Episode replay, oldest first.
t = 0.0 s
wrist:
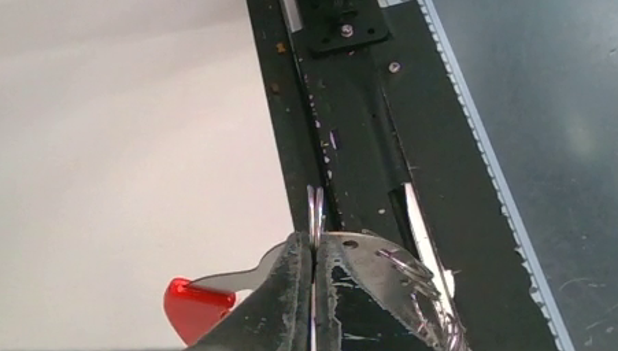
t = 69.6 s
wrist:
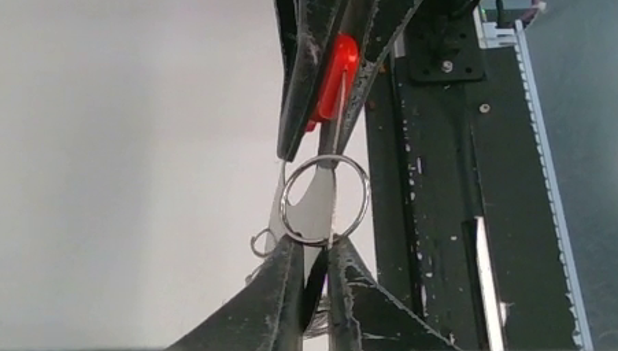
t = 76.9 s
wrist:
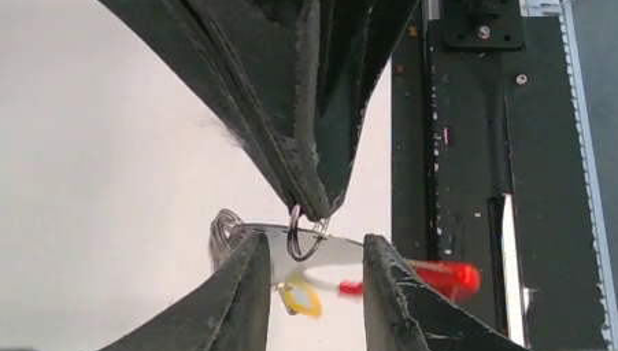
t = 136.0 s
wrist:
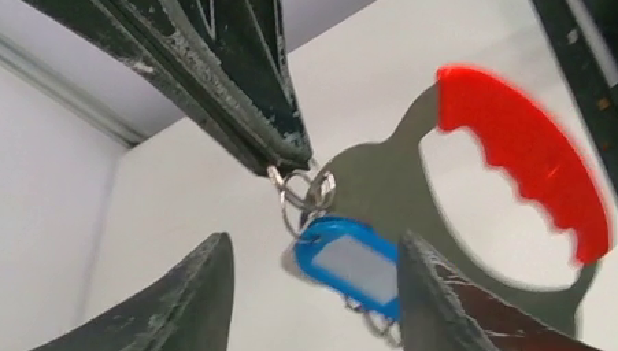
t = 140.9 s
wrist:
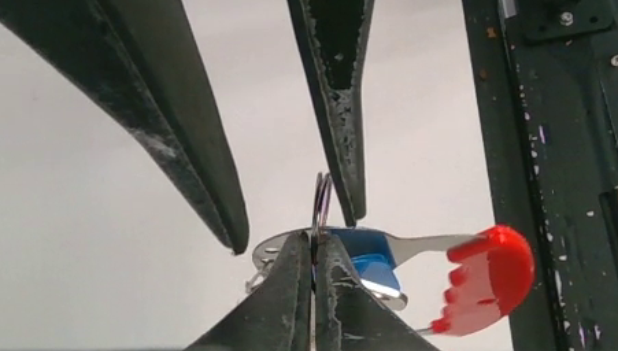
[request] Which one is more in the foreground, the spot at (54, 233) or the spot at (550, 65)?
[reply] the spot at (550, 65)
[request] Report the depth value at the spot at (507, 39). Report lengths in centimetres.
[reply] about 49.5 cm
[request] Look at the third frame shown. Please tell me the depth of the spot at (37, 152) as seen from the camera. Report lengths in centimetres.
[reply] about 49.6 cm
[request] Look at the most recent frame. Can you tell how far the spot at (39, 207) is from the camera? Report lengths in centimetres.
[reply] about 56.9 cm
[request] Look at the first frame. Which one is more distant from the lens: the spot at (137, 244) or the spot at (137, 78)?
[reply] the spot at (137, 78)
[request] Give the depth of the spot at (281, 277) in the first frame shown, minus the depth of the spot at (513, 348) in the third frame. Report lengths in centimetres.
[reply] 3.5 cm
